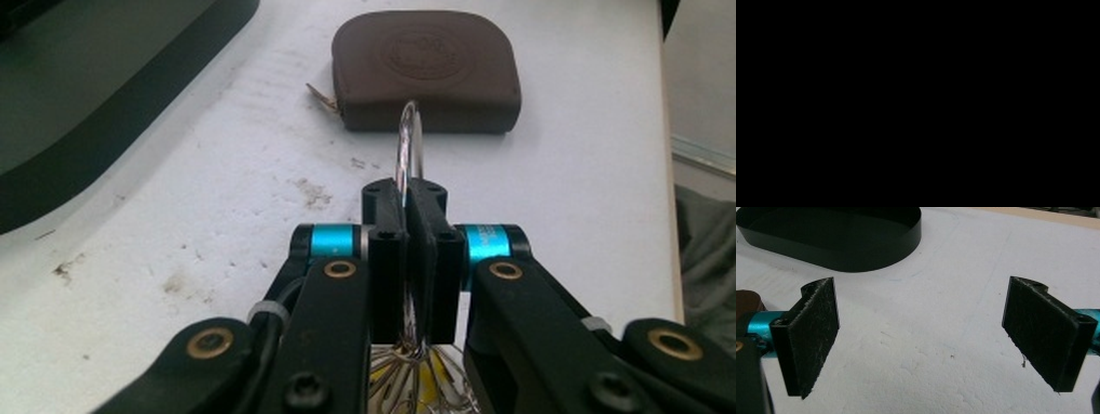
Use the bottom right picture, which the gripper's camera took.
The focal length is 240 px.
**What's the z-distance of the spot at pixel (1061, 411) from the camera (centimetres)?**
Roughly 16.1 cm

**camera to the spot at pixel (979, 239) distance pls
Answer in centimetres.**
Roughly 30.6 cm

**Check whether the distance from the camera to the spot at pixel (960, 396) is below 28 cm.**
Yes

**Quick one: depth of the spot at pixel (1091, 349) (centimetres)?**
Roughly 8.0 cm

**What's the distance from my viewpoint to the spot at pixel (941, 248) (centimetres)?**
Roughly 29.5 cm

